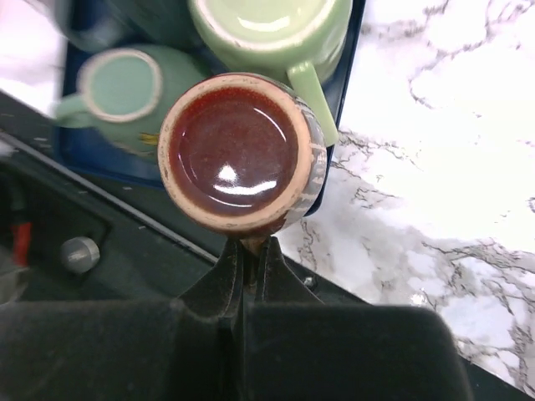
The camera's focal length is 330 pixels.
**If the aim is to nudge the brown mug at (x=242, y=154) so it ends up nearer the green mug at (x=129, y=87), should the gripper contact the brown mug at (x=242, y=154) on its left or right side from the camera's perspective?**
right

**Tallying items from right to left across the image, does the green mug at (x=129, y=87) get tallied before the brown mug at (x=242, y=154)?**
no

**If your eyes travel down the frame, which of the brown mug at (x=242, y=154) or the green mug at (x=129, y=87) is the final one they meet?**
the brown mug

